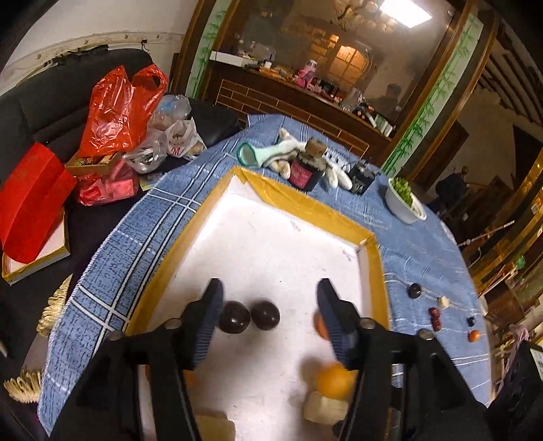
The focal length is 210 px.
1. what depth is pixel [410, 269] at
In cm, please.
About 34.0 cm
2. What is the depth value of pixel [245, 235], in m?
About 0.243 m
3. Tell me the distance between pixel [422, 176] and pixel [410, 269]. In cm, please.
About 500.3 cm
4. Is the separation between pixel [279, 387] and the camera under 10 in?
Yes
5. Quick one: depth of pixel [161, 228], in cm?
About 19.3 cm
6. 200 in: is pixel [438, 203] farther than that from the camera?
No
